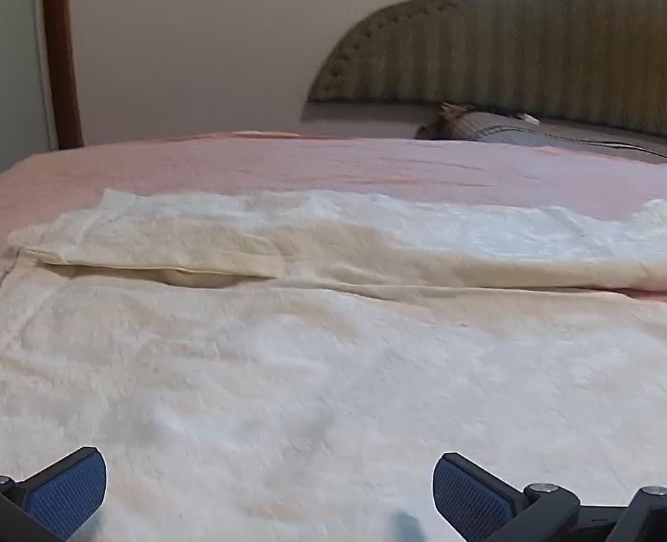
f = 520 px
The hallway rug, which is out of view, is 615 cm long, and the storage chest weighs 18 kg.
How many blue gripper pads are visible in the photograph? Two pads
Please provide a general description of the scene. The photograph shows a bed with a pink covering, over which a cream-coloured cloth has been spread. A padded headboard with a curved edge stands against the wall in the background. Two gripper fingers with blue pads are visible at the lower edge of the image.
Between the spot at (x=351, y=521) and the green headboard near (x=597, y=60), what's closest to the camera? The spot at (x=351, y=521) is closer.
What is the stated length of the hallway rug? The stated length of the hallway rug is 615 cm.
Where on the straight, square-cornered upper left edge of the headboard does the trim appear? The upper left edge of the headboard is not straight and square-cornered; it is curved.
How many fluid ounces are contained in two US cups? Two US cups contain 16 US fluid ounces.
